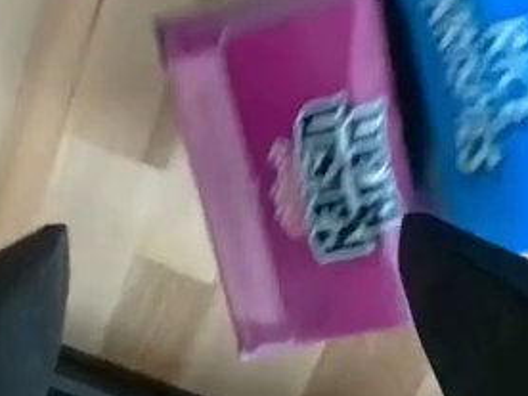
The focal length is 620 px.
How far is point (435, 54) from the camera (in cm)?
10.8
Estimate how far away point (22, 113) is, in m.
0.248
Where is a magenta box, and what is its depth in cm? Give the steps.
Pixel: (278, 66)
Edge pixels: (198, 185), (403, 144)
Size in the image = sqrt((403 - 198)^2 + (185 - 144)^2) = 209 px
True size ≈ 3.9 cm
Depth = focal length * true size / size in the image = 620 * 3.9 / 209 = 11.6 cm
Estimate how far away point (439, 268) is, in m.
0.091
